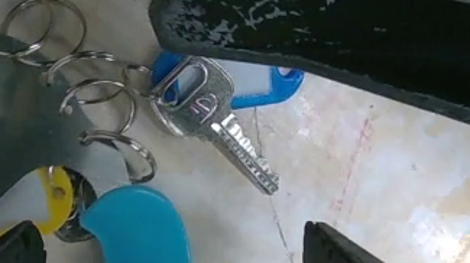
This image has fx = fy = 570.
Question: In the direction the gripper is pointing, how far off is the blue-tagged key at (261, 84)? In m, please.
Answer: 0.051 m or so.

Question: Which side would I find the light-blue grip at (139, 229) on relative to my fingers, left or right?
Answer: Left.

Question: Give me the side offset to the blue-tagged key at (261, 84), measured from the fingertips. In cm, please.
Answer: Just about 2.7 cm right.

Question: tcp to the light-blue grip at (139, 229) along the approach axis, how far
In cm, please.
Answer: Roughly 1.0 cm ahead of the tips.

